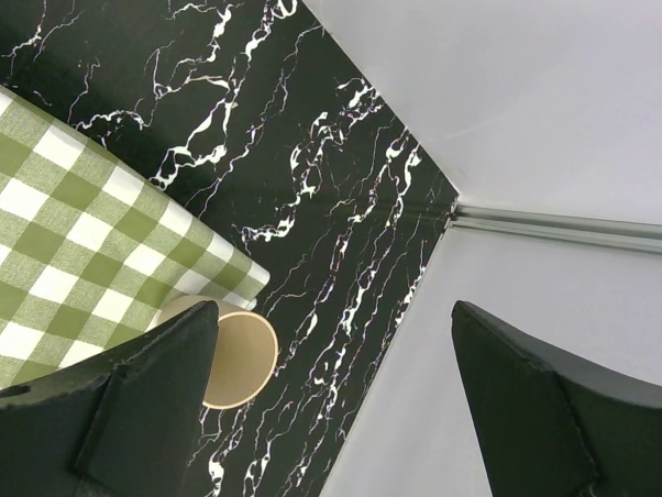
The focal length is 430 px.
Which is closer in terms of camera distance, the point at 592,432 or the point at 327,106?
the point at 592,432

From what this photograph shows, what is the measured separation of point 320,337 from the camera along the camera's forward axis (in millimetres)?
530

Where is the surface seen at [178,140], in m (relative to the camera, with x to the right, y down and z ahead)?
(-0.136, -0.097, 0.387)

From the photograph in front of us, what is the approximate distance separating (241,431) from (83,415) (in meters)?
0.447

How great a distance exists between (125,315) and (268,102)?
24.5 cm

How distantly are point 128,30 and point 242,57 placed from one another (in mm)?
102

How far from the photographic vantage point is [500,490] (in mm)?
104

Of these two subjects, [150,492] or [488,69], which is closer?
[150,492]

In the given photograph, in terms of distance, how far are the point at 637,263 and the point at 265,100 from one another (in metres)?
0.473

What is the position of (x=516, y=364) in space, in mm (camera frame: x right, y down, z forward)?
(41, 26, 95)

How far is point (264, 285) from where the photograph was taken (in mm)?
444

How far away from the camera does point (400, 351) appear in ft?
2.071

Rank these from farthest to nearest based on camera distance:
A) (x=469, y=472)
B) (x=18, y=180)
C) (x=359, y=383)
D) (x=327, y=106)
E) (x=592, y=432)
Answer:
(x=359, y=383) → (x=469, y=472) → (x=327, y=106) → (x=18, y=180) → (x=592, y=432)

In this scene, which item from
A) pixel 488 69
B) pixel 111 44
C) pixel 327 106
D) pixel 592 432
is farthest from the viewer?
pixel 327 106

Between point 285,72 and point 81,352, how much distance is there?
32.5cm

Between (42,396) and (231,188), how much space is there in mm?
371

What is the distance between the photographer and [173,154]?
1.267ft

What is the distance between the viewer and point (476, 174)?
1.952ft

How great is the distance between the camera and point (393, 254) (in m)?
0.593

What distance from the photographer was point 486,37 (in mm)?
375

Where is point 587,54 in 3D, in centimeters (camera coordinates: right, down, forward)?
(20.7, -15.6, 34.1)

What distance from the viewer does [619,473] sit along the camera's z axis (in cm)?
6.1

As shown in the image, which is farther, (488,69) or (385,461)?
(385,461)
